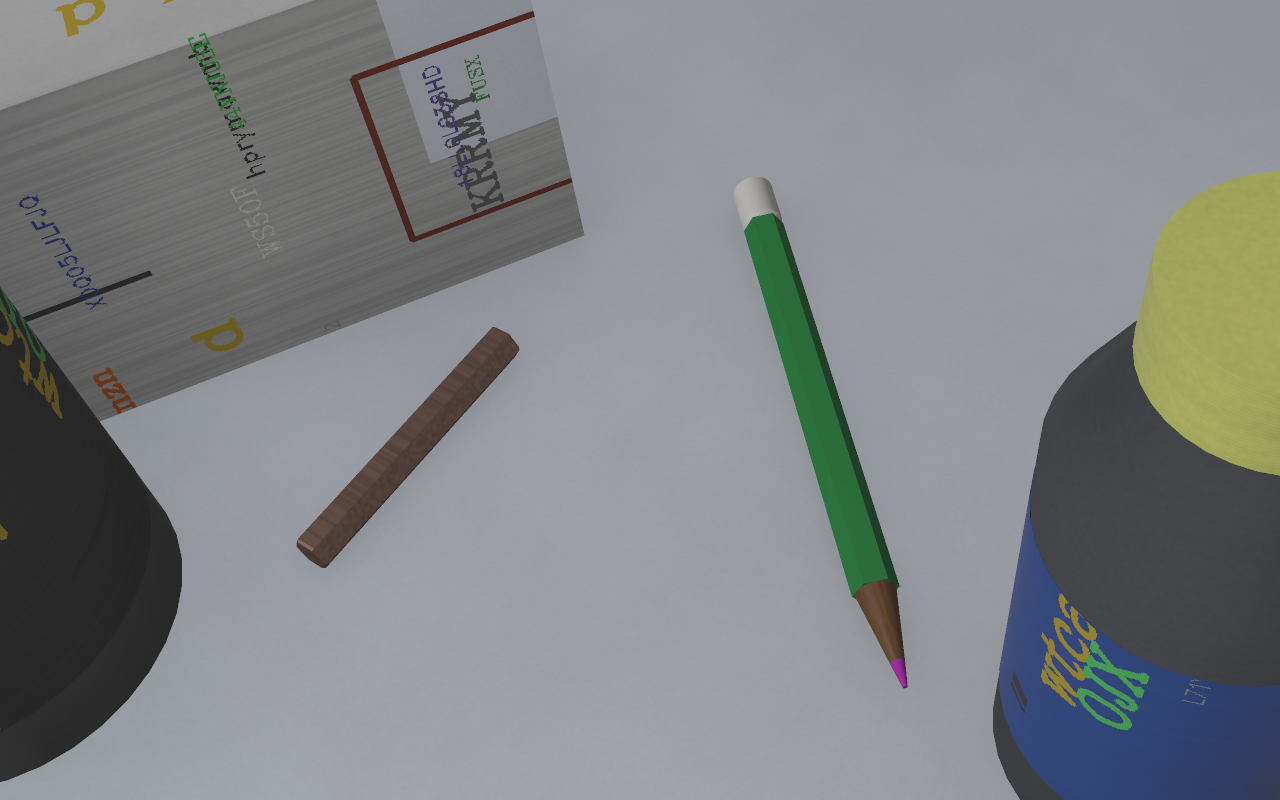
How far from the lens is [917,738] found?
0.231 metres

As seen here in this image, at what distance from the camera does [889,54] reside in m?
0.331

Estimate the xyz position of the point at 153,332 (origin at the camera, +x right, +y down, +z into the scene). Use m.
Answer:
(-0.097, -0.013, 0.281)

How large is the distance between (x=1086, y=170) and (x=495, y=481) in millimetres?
142

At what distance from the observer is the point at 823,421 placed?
0.261 meters

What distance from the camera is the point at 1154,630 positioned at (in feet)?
0.523

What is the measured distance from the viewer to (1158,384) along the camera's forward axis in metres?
0.146

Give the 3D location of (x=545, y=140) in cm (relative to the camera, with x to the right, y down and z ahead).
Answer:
(-1.9, -5.2, 28.3)

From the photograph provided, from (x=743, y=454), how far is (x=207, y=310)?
4.34 inches

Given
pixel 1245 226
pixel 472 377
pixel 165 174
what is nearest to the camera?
pixel 1245 226

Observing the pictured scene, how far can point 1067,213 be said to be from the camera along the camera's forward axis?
294 millimetres

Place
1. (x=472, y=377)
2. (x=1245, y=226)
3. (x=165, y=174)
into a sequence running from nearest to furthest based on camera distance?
(x=1245, y=226), (x=165, y=174), (x=472, y=377)

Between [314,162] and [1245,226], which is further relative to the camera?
[314,162]

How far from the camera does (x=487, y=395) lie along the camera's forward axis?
285 millimetres

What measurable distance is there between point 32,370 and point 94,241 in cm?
4.6

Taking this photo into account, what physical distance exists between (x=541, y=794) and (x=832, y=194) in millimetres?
144

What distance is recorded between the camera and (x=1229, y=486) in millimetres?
146

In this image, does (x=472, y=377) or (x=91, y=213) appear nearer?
(x=91, y=213)

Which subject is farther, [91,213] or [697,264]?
[697,264]

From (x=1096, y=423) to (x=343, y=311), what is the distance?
0.179 meters

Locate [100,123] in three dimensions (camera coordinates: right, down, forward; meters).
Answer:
(-0.092, -0.047, 0.242)

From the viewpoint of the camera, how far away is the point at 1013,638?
20.0cm
